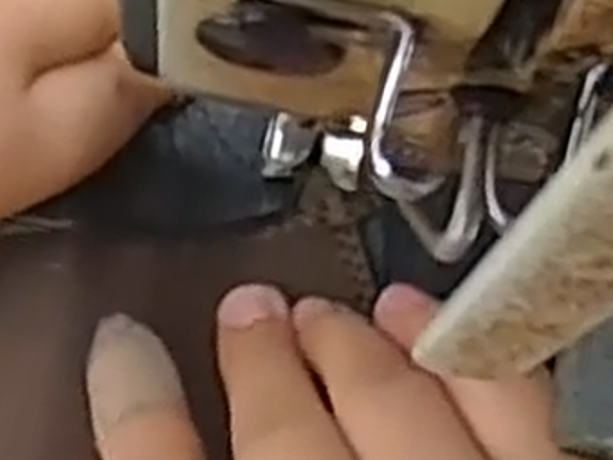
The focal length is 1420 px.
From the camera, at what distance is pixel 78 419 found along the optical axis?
0.869 feet

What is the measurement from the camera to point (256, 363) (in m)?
0.26

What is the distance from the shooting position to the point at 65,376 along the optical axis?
0.884 ft

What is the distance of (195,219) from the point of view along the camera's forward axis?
28.8 centimetres

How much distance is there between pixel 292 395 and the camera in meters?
0.25

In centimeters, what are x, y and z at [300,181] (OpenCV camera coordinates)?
(-0.1, -1.0, 29.0)

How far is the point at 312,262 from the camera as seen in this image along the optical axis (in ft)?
0.94

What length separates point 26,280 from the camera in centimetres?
27.7

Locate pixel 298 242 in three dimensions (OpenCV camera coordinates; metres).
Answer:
(-0.002, 0.003, 0.290)

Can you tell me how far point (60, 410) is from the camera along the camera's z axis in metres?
0.27

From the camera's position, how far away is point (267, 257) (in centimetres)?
28.8
